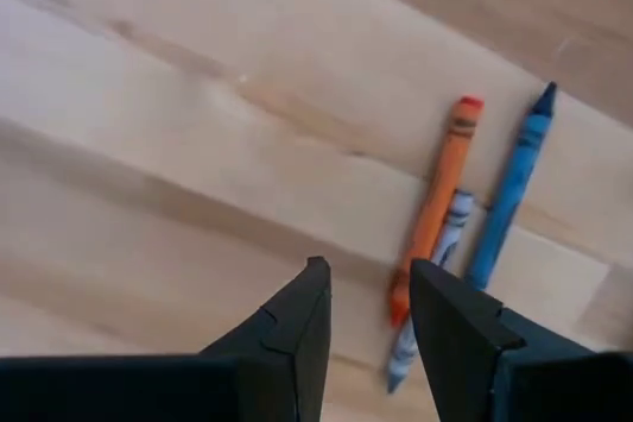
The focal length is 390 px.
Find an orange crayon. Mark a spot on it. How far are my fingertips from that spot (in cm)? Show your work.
Where the fingertips would meet: at (377, 274), depth ≈ 10.9 cm
Orange crayon: at (468, 107), depth ≈ 13.9 cm
Forward = object depth − fingertip depth = 13.9 − 10.9 = 3.0 cm
Right of the fingertips ≈ 3.6 cm
Down from the fingertips ≈ -5.5 cm
Total distance = √(forward² + right² + down²) = √(3.0² + 3.6² + (-5.5)²) = 7.2 cm
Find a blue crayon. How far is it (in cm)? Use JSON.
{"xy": [520, 164], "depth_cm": 14.5}
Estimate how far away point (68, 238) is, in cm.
13.6
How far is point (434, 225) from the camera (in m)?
0.15
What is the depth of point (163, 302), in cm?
14.7
